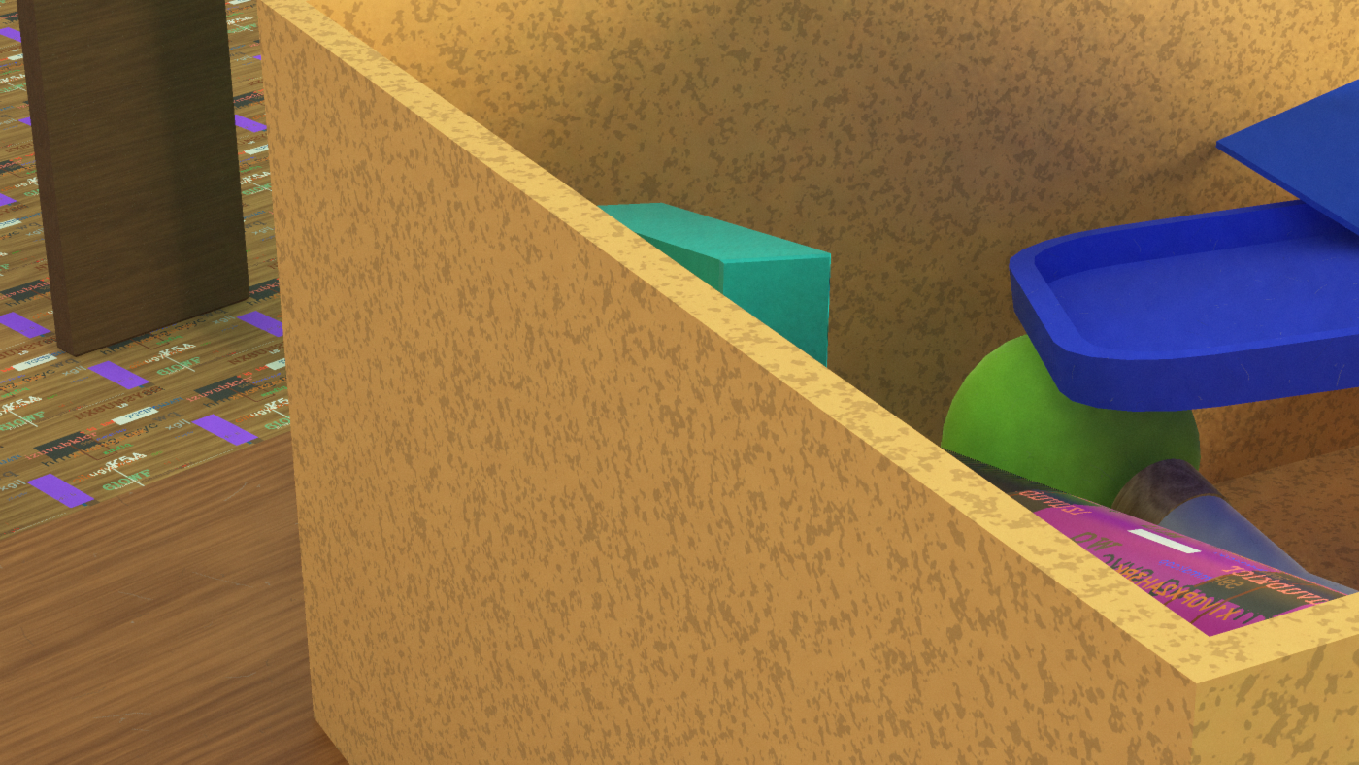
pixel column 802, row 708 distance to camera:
51 cm
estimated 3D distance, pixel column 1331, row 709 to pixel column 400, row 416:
32 cm
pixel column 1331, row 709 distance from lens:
40 cm
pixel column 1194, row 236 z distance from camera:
83 cm
